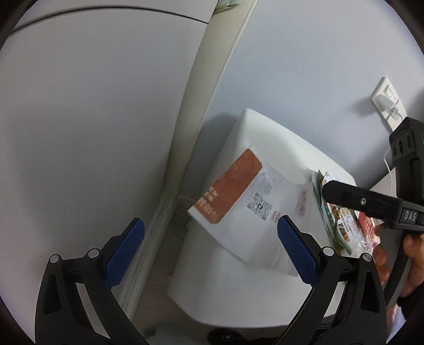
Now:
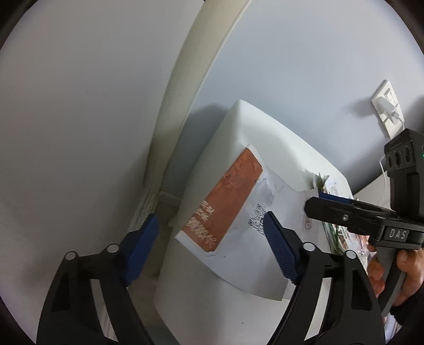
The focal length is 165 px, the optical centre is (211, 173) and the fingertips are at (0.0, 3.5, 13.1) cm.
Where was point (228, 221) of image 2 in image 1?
[230, 203]
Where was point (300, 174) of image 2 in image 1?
[300, 171]
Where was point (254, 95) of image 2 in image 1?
[260, 103]
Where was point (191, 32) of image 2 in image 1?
[200, 50]
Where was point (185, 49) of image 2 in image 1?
[196, 65]
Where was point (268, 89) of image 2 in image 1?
[271, 97]
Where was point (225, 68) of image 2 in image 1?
[234, 79]
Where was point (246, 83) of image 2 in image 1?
[252, 93]
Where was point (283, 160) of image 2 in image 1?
[283, 159]
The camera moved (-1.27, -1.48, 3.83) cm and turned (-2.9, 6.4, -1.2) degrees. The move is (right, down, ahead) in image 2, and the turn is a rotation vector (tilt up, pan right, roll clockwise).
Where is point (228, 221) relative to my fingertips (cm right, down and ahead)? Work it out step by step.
Same point in image 1: (230, 203)
Lens distortion: small
Corrected for the turn = (230, 203) rotated by (2.9, -6.4, 1.2) degrees = (211, 194)
Disparity in y = 194 - 221 = -27 px
Pixels from centre = 194 - 173 = 21 px
Depth = (focal length × move down - pixels from centre × move ahead) / disparity = (165 × (-1.48) - 21 × 3.83) / (-27) = (-244.2 - 80.43) / (-27) = -324.63 / (-27) = 12.0 cm
Right of the camera ≈ 1.3 cm
Down from the camera ≈ 3.7 cm
From the fingertips = (right, down, depth) - fingertips = (1.3, 3.7, 12.0) - (0.0, 3.5, 13.1) = (1.3, 0.2, -1.1) cm
Would the fingertips close on that exact spot? yes
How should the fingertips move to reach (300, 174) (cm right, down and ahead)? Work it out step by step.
Same point in image 1: (300, 171)
Lens distortion: large, but it mostly cancels out here
Corrected for the turn = (300, 171) rotated by (2.9, -6.4, 1.2) degrees = (278, 165)
Disparity in x = 278 - 300 = -22 px
Pixels from centre = 278 - 211 = 67 px
Depth = (focal length × move right - pixels from centre × move ahead) / disparity = (165 × (-1.27) - 67 × 3.83) / (-22) = (-209.55 - 256.61) / (-22) = -466.16 / (-22) = 21.2 cm
Right of the camera ≈ 12.8 cm
Down from the camera ≈ 0.2 cm
From the fingertips = (right, down, depth) - fingertips = (12.8, 0.2, 21.2) - (0.0, 3.5, 13.1) = (12.8, -3.3, 8.1) cm
Would the fingertips close on that exact spot? no
